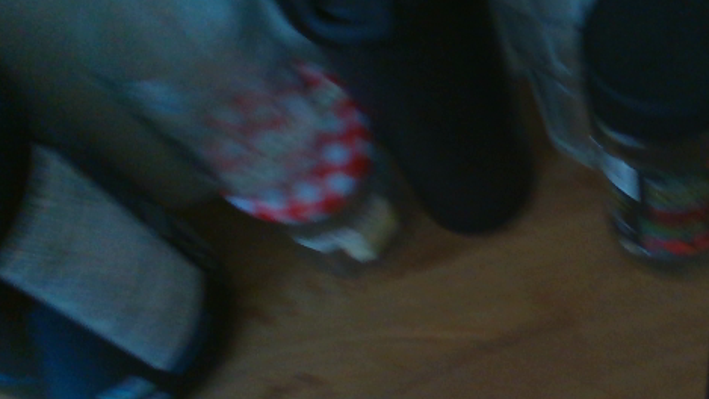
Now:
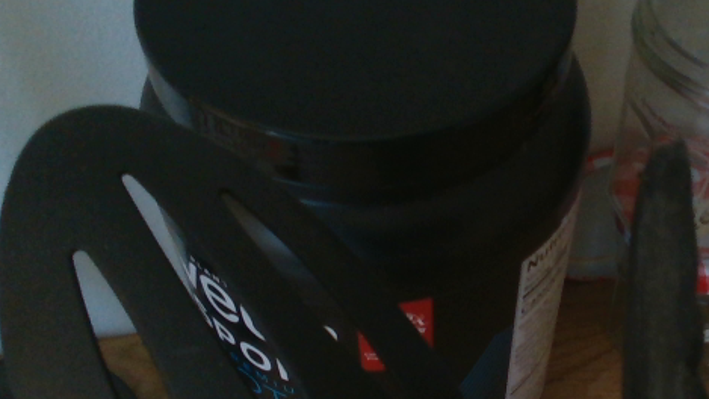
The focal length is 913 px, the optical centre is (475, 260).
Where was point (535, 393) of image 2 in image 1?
[180, 324]
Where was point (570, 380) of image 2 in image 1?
[271, 290]
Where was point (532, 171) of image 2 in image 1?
out of view
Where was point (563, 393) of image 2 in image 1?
[265, 302]
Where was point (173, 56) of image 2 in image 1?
out of view
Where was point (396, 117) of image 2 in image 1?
out of view
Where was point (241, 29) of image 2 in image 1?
out of view
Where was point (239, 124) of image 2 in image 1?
out of view
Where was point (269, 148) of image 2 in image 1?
out of view
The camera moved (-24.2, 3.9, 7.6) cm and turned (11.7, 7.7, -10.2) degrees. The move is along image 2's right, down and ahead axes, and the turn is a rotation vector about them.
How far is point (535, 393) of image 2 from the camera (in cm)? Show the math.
Same point in image 1: (180, 324)
Lens distortion: small
Without the rotation = (180, 324) rotated by (-11.7, -7.7, 10.2) degrees = (1, 455)
Disparity in x = 1 - 535 = -534 px
Pixels from centre = 1 - 475 = -474 px
Depth = (focal length × move right - pixels from centre × move ahead) / disparity = (913 × (-24.2) - (-474) × 7.6) / (-534) = (-22094.6 - (-3602.4)) / (-534) = -18492.2 / (-534) = 34.6 cm
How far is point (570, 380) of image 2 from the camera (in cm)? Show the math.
Same point in image 1: (271, 290)
Lens distortion: small
Without the rotation = (271, 290) rotated by (-11.7, -7.7, 10.2) degrees = (111, 434)
Disparity in x = 111 - 570 = -459 px
Pixels from centre = 111 - 475 = -364 px
Depth = (focal length × move right - pixels from centre × move ahead) / disparity = (913 × (-24.2) - (-364) × 7.6) / (-459) = (-22094.6 - (-2766.4)) / (-459) = -19328.2 / (-459) = 42.1 cm
